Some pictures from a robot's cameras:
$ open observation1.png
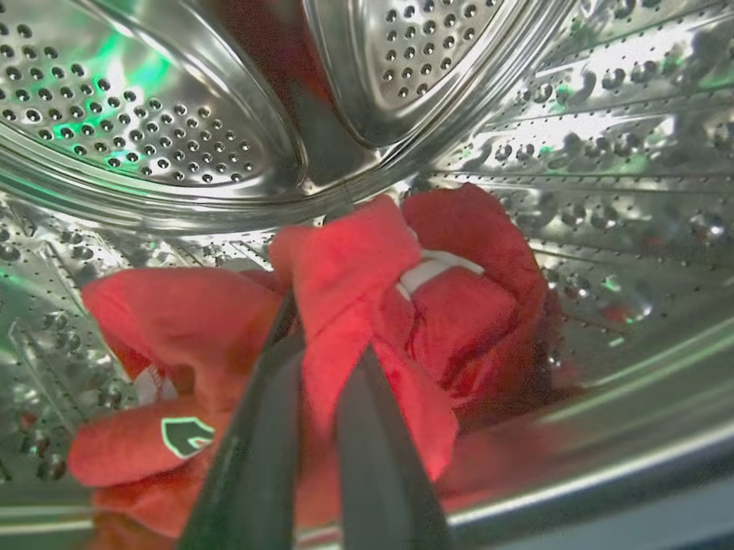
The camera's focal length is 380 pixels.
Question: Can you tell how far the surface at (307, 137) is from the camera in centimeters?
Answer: 34.1 centimetres.

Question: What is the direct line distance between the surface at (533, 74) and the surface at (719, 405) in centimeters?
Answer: 28.8 centimetres.

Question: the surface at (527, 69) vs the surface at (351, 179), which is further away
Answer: The surface at (351, 179).

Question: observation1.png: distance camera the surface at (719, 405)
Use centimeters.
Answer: 11.5 centimetres.

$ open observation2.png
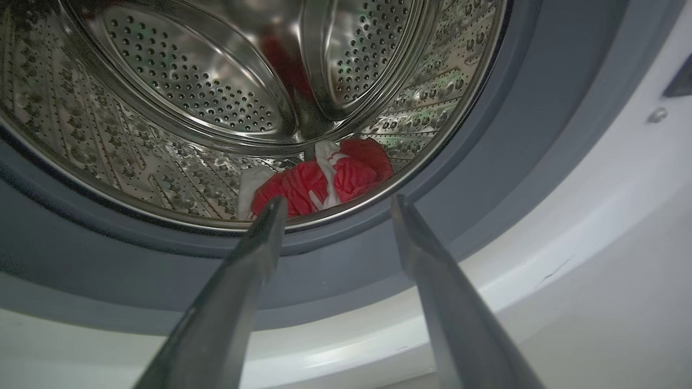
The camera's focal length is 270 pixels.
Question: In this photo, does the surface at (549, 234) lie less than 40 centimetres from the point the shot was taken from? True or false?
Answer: True.

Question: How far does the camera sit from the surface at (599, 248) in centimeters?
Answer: 19.0 centimetres.

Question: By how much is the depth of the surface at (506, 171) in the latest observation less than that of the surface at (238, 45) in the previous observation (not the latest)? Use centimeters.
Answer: 10.0 centimetres.

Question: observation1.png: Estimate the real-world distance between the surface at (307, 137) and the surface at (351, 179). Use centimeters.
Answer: 6.5 centimetres.

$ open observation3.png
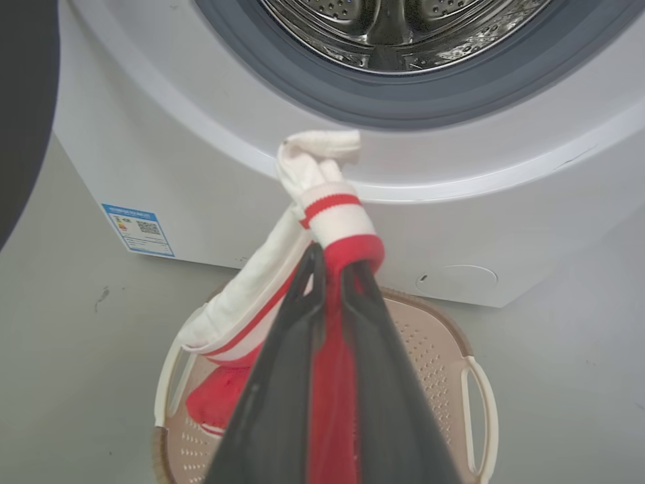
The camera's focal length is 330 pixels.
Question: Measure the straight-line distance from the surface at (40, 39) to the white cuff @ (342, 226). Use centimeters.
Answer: 23.9 centimetres.

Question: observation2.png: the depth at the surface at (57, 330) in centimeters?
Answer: 17.9 centimetres.

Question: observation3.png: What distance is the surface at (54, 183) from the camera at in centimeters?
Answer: 61.3 centimetres.

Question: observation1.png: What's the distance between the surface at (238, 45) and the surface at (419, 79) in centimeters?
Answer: 15.5 centimetres.

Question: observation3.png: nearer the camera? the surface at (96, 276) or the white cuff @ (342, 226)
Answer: The white cuff @ (342, 226).

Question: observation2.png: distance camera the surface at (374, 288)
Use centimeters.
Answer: 20.1 centimetres.

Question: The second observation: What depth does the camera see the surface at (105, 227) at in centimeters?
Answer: 17.3 centimetres.

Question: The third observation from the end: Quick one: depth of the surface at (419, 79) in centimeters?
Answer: 33.2 centimetres.

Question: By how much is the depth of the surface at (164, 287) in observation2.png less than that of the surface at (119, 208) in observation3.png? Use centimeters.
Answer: 25.4 centimetres.

